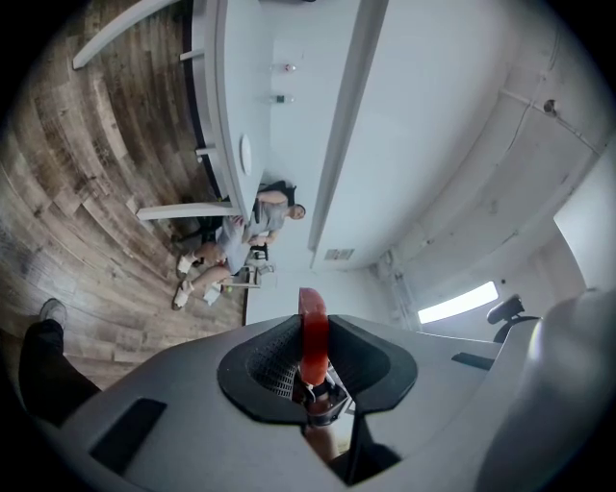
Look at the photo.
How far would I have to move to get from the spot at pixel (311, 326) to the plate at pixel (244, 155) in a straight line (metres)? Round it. About 0.6 m
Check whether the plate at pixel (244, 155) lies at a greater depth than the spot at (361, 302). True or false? False
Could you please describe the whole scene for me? This is a sideways, wide-angle view of a room with white walls and a wood-look floor. A white table stands along one side, and a person in light clothing is seated near it. In the foreground are the grey gripper body and its dark fingers, with a red-orange object between them.
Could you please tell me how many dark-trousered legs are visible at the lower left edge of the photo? Just one
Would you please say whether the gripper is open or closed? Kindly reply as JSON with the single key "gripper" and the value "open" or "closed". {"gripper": "closed"}
